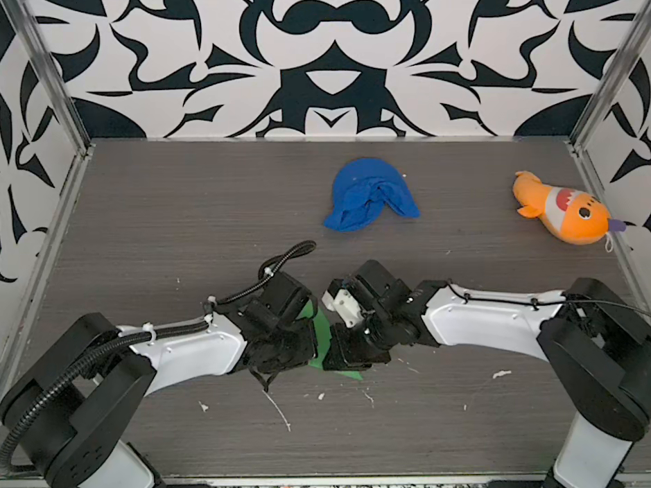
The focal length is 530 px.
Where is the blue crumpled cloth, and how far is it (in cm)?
(359, 193), 106.8 cm
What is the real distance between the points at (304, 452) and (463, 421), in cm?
26.0
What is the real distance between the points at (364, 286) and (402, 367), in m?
0.24
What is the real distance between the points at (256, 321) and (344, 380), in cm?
24.8
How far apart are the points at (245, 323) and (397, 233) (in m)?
0.50
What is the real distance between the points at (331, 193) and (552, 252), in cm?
46.2
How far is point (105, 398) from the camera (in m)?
0.45
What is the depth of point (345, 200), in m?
1.06
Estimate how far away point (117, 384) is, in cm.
45.6
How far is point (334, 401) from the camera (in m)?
0.86
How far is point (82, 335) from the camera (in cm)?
48.4
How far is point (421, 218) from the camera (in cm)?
109.9
